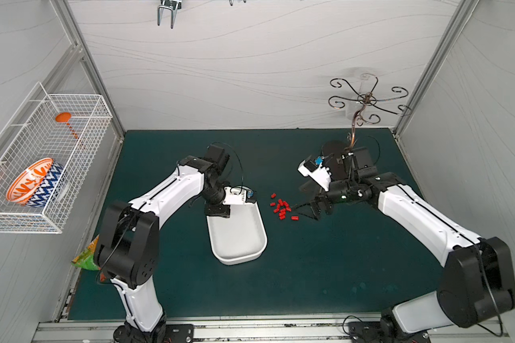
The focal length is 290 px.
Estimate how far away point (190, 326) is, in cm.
76.5
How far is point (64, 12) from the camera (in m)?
0.855
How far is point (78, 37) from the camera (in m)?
0.920
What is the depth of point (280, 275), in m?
0.861
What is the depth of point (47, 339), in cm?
76.3
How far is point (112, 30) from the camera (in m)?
0.916
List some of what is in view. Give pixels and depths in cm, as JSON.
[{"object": "white wire basket", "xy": [31, 179], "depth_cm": 66.2}, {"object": "orange white patterned bowl", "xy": [35, 187], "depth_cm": 58.4}, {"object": "orange ball on stick", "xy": [63, 117], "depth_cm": 81.3}, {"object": "copper wire jewelry stand", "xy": [367, 102], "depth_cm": 88.3}, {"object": "blue white patterned bowl", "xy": [49, 190], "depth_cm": 59.7}]
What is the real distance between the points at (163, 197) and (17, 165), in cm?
39.7
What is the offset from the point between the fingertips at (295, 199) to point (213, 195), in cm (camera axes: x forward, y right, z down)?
-4.9, -22.5, -1.9
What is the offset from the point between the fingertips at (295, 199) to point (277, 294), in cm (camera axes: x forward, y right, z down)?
1.4, -5.1, 27.1
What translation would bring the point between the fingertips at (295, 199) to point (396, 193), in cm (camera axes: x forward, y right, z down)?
-22.8, 16.7, -4.5
